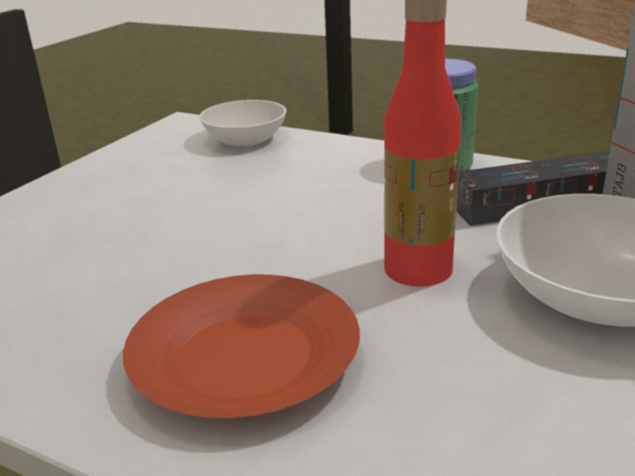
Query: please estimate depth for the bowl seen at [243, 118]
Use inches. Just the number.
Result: 37.3
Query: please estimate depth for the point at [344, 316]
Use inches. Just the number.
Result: 20.5
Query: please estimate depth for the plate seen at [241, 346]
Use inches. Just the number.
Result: 20.4
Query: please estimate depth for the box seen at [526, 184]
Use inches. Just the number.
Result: 26.3
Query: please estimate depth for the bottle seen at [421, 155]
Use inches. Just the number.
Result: 20.8
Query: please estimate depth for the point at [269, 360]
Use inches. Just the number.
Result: 19.7
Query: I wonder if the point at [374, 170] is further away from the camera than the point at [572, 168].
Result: yes
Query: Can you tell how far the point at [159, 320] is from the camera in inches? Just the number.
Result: 20.9
